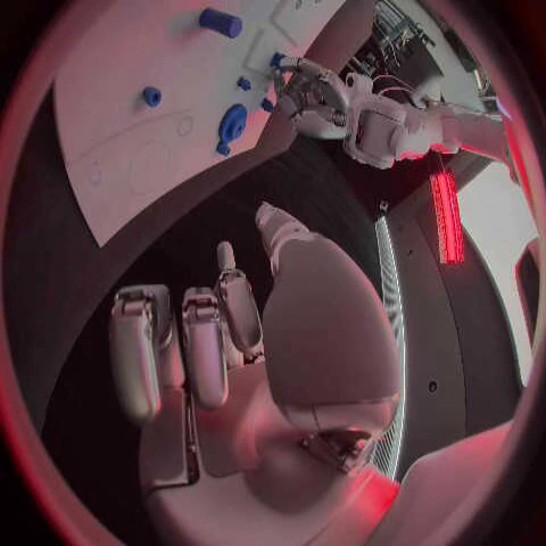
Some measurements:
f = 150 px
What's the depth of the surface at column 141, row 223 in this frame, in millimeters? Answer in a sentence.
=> The distance between the lens and the surface at column 141, row 223 is 198 mm.
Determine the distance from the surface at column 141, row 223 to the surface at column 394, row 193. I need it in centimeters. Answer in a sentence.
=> The surface at column 394, row 193 lies at a distance from the surface at column 141, row 223 of about 300.4 cm.
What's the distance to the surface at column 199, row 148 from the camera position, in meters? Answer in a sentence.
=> The surface at column 199, row 148 has a depth from the camera of 0.201 m.
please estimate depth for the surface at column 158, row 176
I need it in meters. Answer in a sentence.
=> Relative to the camera, the surface at column 158, row 176 sits at a depth of 0.165 m.
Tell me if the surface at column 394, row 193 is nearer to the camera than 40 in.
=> no
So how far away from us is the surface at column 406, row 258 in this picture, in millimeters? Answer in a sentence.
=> From the lens, the surface at column 406, row 258 is about 1449 mm away.
